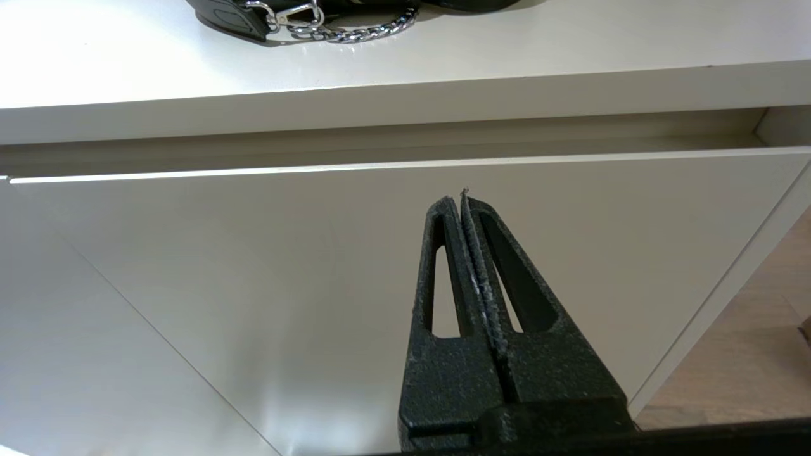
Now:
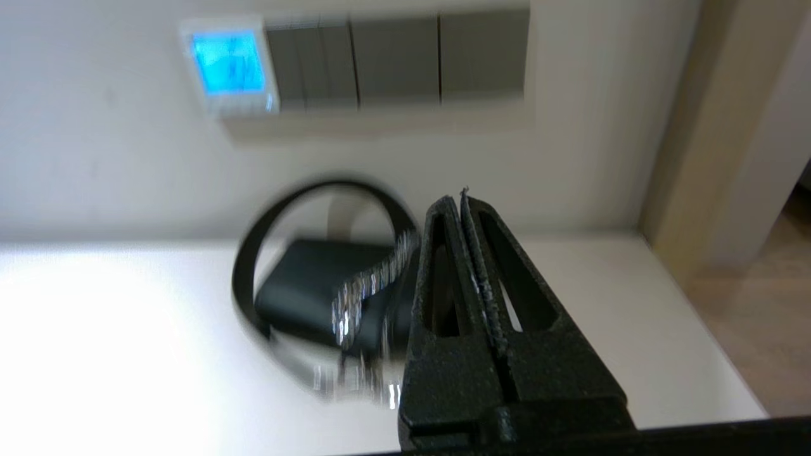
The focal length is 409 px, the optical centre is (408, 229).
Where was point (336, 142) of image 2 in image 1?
out of view
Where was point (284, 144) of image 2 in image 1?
out of view
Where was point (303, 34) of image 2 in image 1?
out of view
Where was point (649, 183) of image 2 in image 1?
out of view
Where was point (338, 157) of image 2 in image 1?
out of view
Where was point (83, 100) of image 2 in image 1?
out of view
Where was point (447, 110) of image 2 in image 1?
out of view
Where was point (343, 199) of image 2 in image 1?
out of view
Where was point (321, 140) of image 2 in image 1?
out of view
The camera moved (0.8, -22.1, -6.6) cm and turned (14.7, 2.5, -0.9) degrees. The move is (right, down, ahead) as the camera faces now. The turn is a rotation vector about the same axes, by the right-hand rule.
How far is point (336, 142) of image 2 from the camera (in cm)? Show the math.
In image 1: out of view, so can't triangulate
Estimated depth ≈ 47.9 cm
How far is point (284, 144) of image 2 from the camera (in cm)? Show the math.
In image 1: out of view, so can't triangulate
Estimated depth ≈ 48.4 cm
